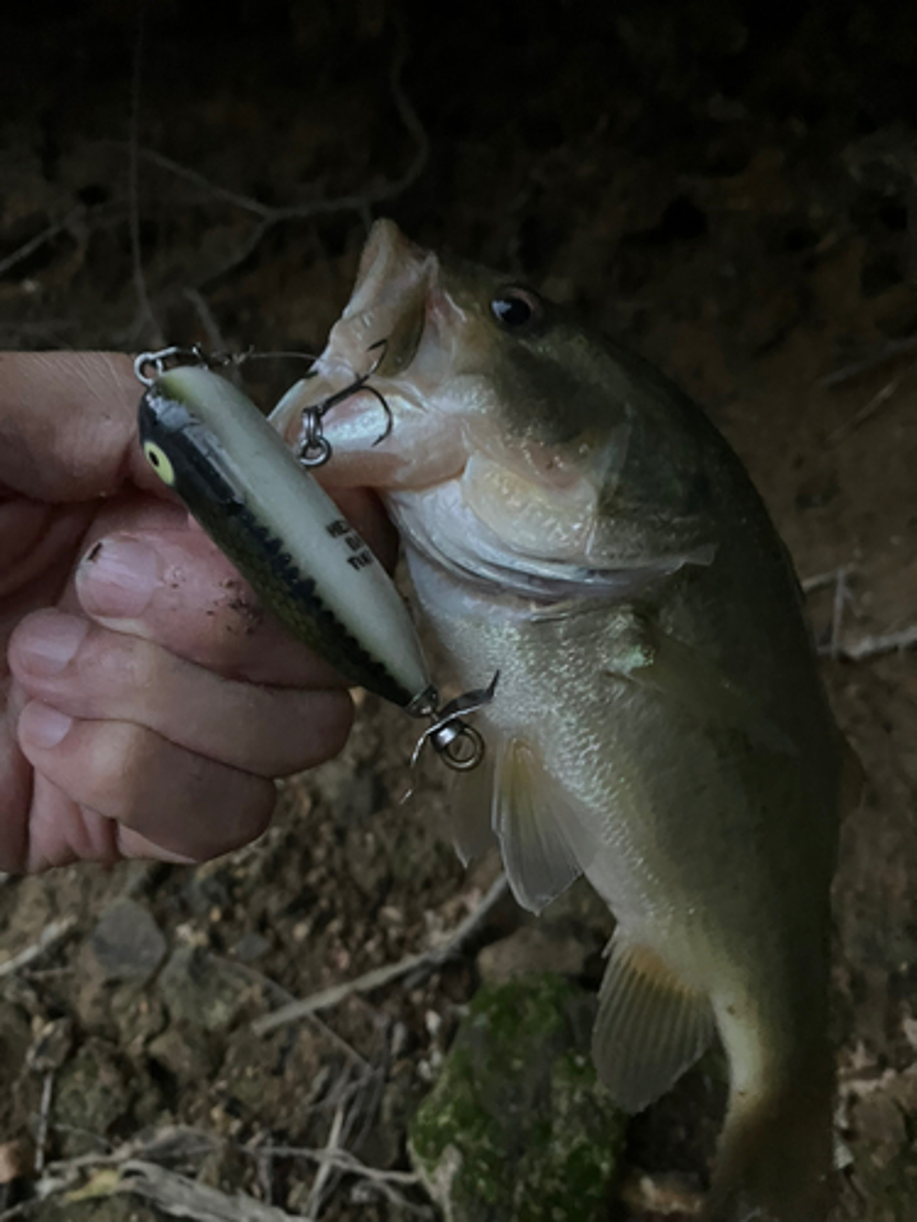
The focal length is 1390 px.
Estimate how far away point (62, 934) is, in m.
0.326
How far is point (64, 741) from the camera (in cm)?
21.3
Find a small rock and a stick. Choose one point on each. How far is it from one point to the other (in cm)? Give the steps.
Small rock: pixel (534, 954), depth ~ 31.1 cm
Stick: pixel (387, 969), depth ~ 31.7 cm
Offset in the image plane ~ 3.4 cm
Depth offset = 31.7 - 31.1 = 0.6 cm
Total distance = sqrt(offset in the image plane**2 + depth offset**2) = sqrt(3.4**2 + 0.6**2) = 3.5 cm
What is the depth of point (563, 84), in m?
0.375
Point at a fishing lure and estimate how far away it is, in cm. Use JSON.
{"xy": [292, 538], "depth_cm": 17.2}
